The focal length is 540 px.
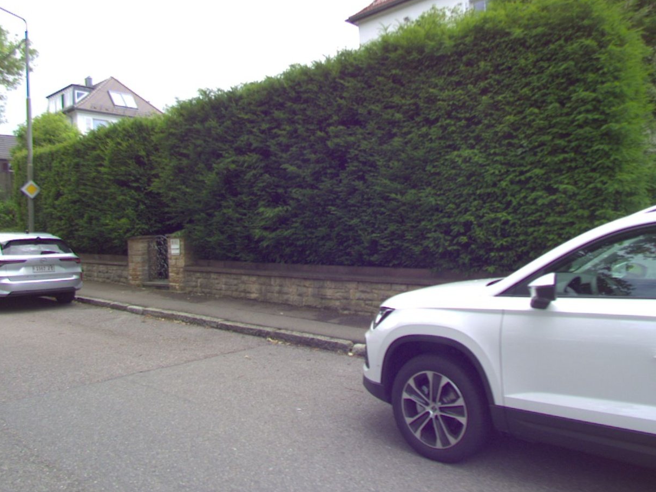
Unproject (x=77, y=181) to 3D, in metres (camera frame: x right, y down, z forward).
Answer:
(-6.71, -1.70, 14.50)

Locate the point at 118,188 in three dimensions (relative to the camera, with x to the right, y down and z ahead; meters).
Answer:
(-5.01, -1.33, 12.93)

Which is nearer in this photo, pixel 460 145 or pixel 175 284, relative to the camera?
pixel 460 145

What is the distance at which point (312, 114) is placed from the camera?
873 cm

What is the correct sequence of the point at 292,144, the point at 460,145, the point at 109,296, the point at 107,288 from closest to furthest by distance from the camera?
the point at 460,145, the point at 292,144, the point at 109,296, the point at 107,288

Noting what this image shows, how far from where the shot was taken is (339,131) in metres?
8.34

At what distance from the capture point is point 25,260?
10.2 metres

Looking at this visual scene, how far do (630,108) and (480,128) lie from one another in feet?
5.60

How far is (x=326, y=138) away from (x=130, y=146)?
6072mm

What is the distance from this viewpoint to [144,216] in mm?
12820

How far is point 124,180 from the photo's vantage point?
12957mm

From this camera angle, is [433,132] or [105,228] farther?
[105,228]

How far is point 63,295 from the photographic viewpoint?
37.1 feet

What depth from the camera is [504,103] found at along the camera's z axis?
22.3 ft

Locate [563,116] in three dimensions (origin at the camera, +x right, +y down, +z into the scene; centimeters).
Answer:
(272, -145, 612)

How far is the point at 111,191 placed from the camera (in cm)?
1289

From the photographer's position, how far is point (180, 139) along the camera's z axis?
1137cm

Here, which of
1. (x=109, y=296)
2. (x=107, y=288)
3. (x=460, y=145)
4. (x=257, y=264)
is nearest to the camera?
(x=460, y=145)

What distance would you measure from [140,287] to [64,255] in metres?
2.22

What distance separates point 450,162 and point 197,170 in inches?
228

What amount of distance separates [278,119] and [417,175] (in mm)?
3090

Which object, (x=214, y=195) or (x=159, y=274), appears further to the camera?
(x=159, y=274)

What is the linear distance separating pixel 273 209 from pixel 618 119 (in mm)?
5413
